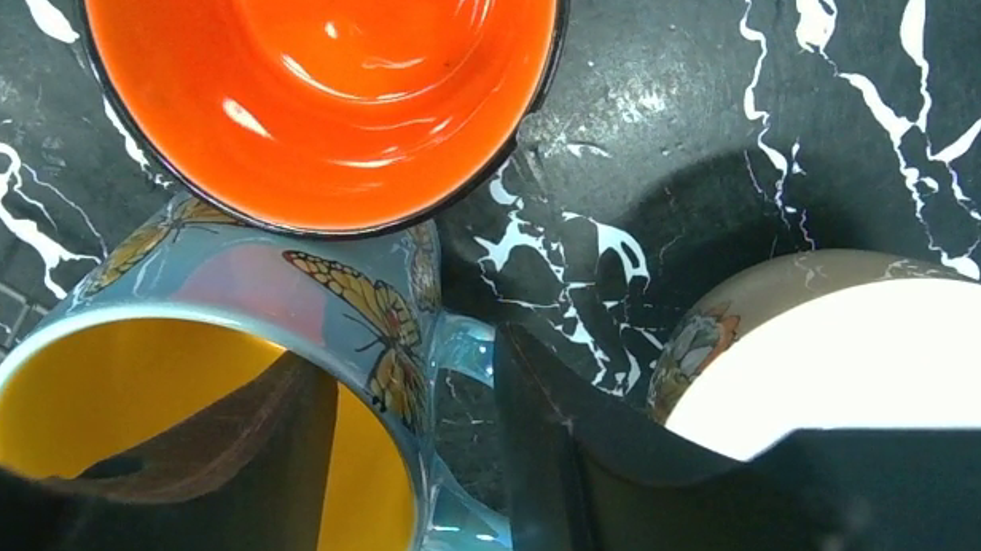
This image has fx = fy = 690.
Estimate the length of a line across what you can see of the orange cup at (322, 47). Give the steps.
Actual span ≈ 8.3 cm
Edge pixels: (89, 47), (558, 47)
Span in the image = 558 - 89 = 469 px
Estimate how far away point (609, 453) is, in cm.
7.7
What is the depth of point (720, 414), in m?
0.18
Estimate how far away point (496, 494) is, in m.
0.28
